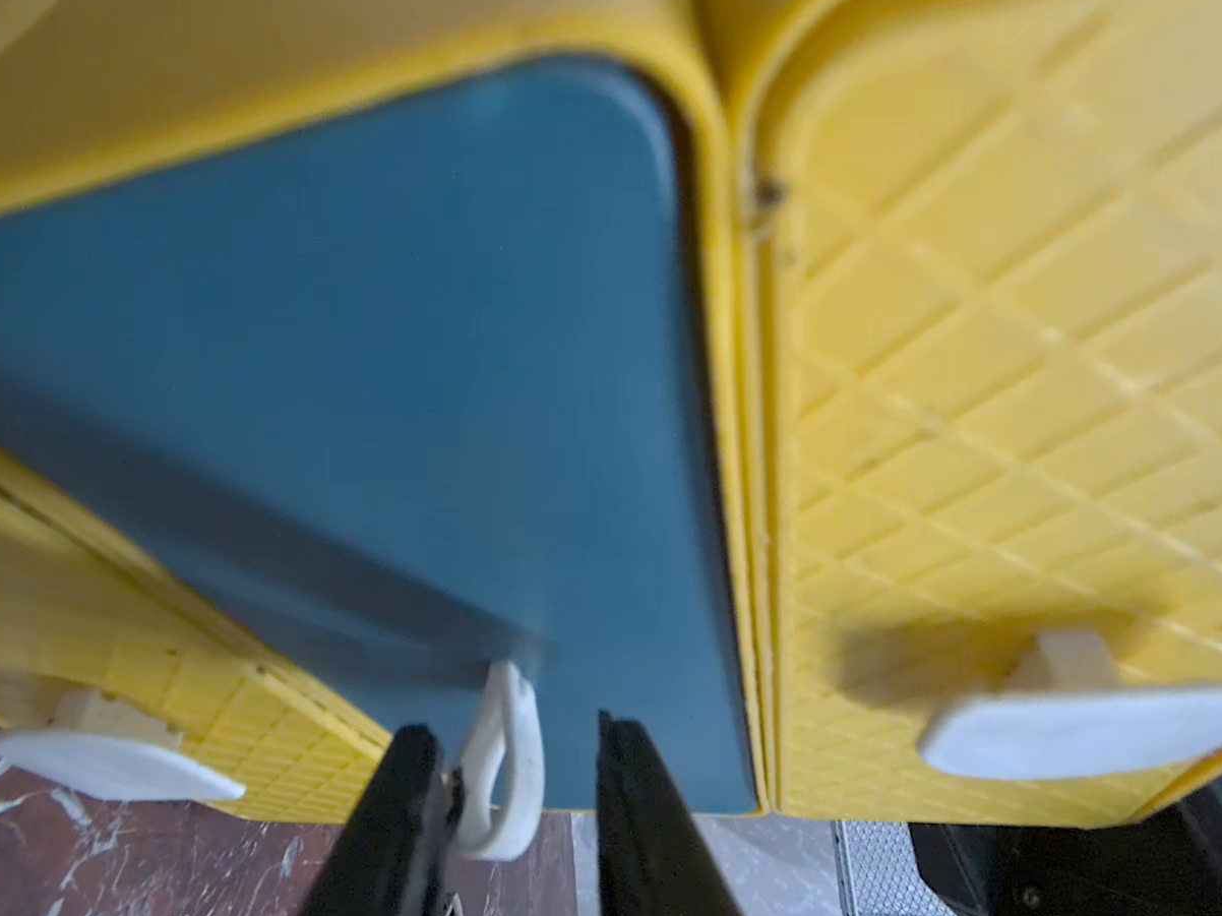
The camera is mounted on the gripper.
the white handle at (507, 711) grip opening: 0.4 in
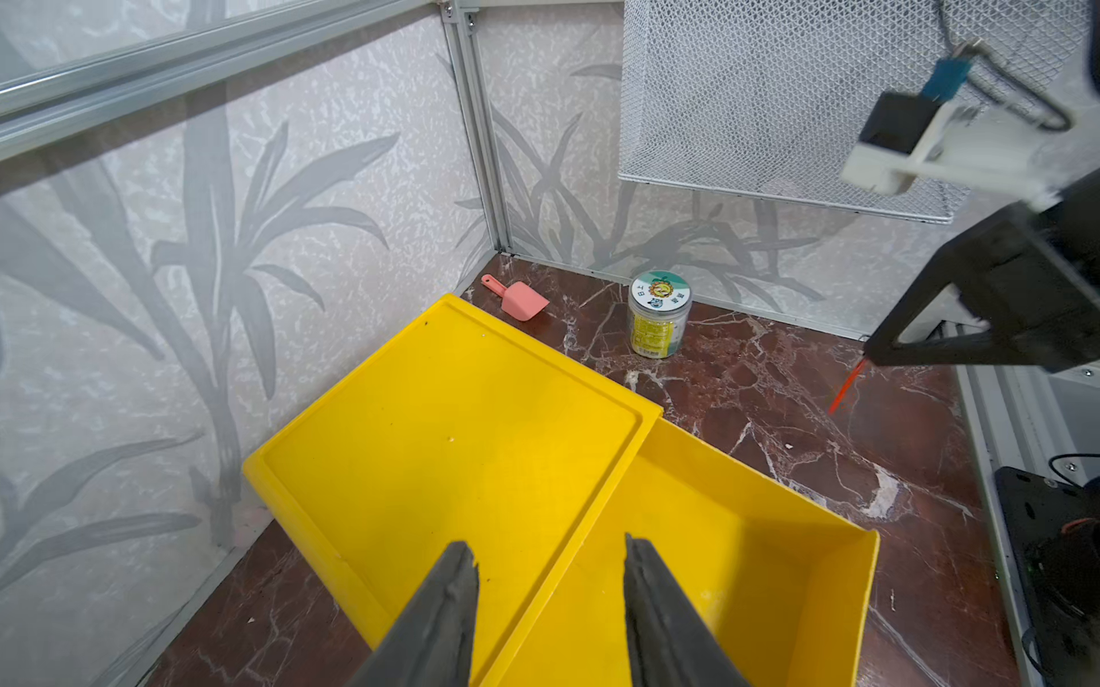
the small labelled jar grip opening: 3.0 in
